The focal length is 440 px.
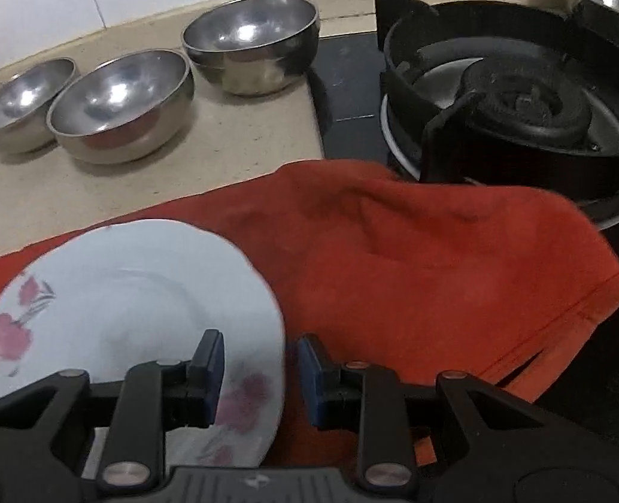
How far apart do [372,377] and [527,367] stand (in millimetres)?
124

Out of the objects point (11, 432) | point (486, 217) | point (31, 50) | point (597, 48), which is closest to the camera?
point (11, 432)

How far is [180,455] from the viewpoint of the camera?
0.450ft

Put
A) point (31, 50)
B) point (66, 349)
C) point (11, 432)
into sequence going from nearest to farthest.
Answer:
1. point (11, 432)
2. point (66, 349)
3. point (31, 50)

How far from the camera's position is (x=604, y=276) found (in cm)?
16.6

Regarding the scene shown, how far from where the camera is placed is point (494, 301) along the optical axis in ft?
0.635

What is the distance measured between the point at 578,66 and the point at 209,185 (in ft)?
1.018

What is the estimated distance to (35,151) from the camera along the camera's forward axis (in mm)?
357

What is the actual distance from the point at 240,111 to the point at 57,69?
0.661 ft

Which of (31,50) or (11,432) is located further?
(31,50)

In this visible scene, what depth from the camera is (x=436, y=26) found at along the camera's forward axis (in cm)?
30.3

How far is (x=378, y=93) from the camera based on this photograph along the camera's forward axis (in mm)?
333

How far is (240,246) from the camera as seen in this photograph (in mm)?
250

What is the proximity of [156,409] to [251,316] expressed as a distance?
8.8cm

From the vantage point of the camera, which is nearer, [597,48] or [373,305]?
[373,305]

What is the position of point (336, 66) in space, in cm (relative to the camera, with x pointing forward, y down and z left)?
(36.5, -16.0, -2.7)

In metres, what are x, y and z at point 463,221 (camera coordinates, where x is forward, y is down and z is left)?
(0.200, -0.014, -0.072)

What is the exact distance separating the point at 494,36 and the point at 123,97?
312 mm

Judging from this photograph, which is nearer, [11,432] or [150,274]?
[11,432]

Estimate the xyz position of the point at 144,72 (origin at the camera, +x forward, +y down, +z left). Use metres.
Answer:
(0.329, -0.148, 0.134)

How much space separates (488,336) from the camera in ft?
0.613

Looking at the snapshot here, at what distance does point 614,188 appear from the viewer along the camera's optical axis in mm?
201

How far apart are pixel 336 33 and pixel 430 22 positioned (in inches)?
5.59
